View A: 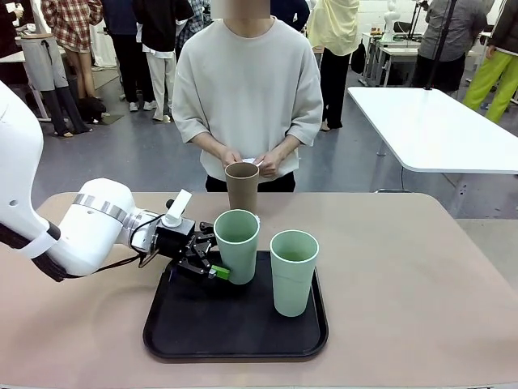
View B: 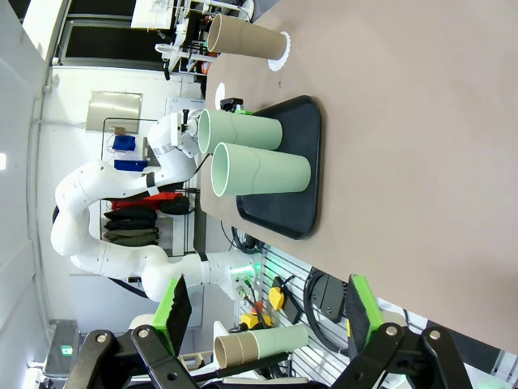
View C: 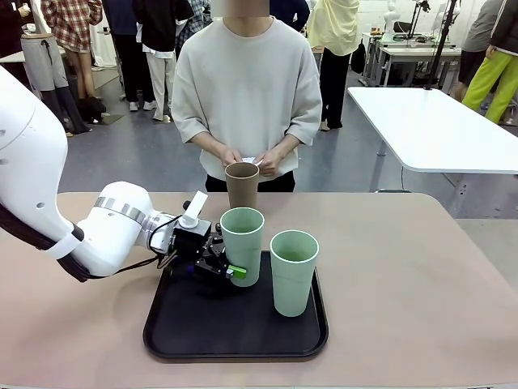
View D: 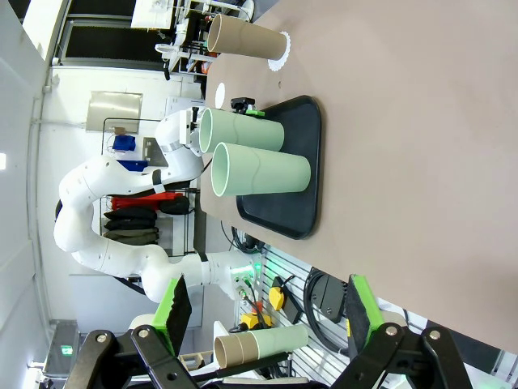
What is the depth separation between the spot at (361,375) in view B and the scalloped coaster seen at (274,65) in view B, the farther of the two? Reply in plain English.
About 0.54 m.
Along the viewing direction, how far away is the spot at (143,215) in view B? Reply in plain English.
About 3.94 m from the camera.
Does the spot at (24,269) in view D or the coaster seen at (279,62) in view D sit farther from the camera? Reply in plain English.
That's the spot at (24,269) in view D.
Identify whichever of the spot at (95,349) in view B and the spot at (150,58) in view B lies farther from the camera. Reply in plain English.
It's the spot at (150,58) in view B.
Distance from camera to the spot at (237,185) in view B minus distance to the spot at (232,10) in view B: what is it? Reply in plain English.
Depth difference is -2.30 m.
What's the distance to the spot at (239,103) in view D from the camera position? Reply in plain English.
It's roughly 0.59 m from the lens.
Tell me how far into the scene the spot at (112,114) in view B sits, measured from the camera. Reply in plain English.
About 3.74 m.
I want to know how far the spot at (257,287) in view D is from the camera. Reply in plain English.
Somewhere near 0.98 m.
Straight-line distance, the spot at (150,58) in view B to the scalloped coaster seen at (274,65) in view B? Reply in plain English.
About 4.23 m.
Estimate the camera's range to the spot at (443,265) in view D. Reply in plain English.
It's 0.28 m away.
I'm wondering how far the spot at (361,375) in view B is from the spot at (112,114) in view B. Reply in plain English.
Best guess: 4.48 m.
